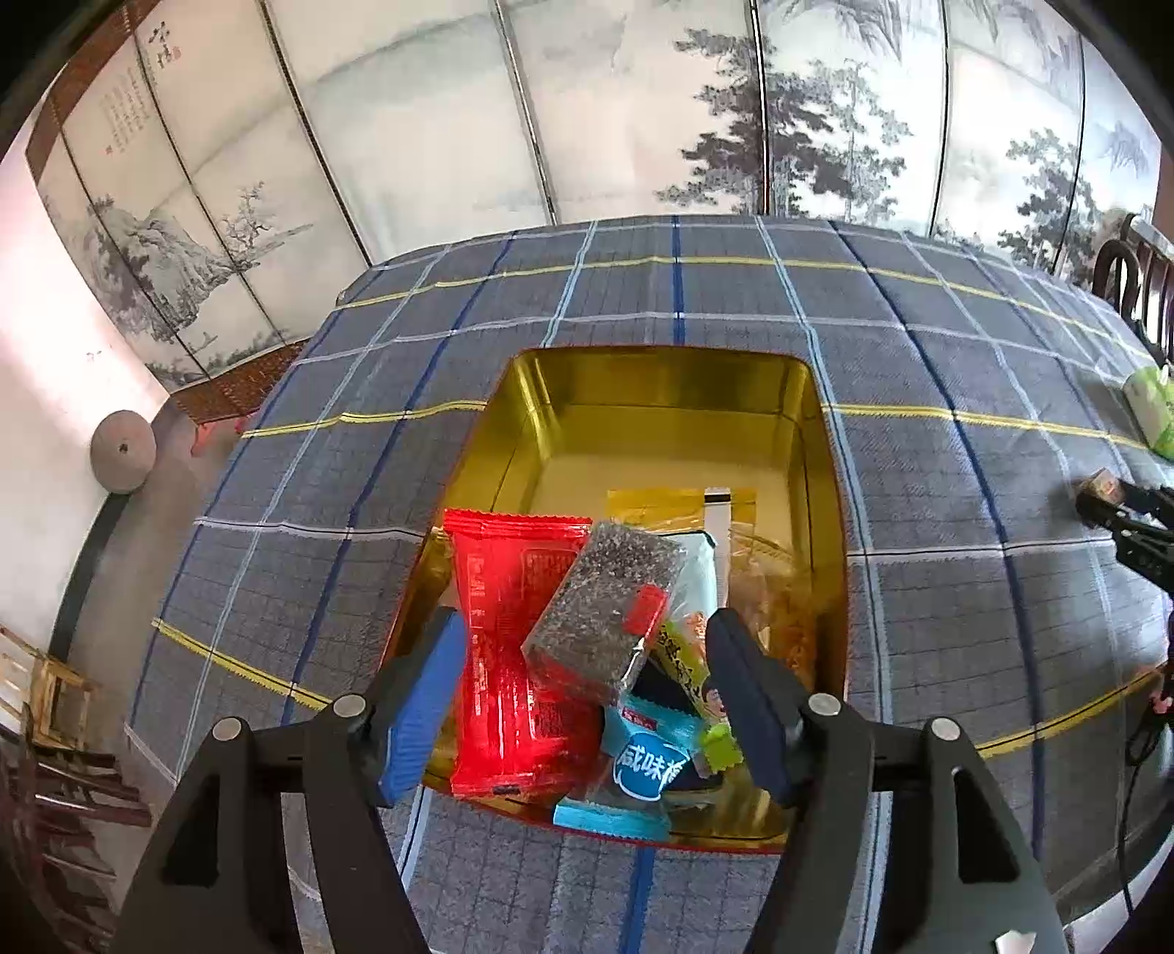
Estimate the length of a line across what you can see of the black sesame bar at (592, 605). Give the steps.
Real span ≈ 3.4 cm
Edges: (557, 589), (651, 633)
Apparent span = √((651 - 557)² + (633 - 589)²) = 104 px
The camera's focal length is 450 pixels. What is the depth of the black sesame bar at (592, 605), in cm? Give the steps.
Distance = focal length · real span / apparent span = 450 · 3.4 / 104 = 14.7 cm
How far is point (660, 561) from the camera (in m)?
0.153
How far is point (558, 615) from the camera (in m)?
0.141
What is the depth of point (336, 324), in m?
0.471
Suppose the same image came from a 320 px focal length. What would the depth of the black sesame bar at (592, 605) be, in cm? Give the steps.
Distance = focal length · real span / apparent span = 320 · 3.4 / 104 = 10.5 cm
